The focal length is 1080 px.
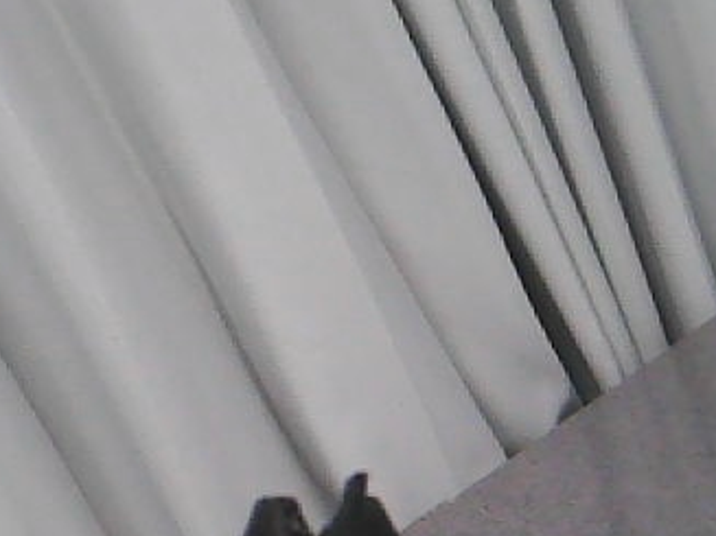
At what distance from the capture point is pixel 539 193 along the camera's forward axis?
858mm

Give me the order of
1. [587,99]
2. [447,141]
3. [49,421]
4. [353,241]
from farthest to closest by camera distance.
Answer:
[587,99] > [447,141] > [353,241] > [49,421]

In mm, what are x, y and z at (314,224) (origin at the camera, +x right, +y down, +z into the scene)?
(-30, -30, 733)

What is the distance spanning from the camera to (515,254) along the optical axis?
0.885 m

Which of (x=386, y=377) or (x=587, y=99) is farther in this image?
(x=587, y=99)

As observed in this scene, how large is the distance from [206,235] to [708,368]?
0.400 m

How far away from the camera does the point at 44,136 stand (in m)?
0.650

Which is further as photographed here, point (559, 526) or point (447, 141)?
point (447, 141)

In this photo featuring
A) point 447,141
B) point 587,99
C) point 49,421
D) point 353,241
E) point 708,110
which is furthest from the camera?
point 708,110

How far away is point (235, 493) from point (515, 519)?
190mm

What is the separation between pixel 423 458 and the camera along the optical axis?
0.792 meters

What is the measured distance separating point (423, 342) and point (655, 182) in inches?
10.91

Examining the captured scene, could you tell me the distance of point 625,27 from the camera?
890 millimetres

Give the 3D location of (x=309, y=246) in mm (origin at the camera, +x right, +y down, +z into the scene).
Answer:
(-33, -15, 736)

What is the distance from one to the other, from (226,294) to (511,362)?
26.5cm

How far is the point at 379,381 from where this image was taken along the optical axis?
77.0 cm

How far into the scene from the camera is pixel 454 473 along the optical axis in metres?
0.805

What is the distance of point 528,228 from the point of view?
0.866 meters

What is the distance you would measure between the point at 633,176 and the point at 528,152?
125 mm

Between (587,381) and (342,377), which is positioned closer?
(342,377)

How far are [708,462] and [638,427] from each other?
8.4 cm

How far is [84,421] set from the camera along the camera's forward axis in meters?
0.691

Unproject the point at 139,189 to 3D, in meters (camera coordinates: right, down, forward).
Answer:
(-0.144, -0.052, 0.703)
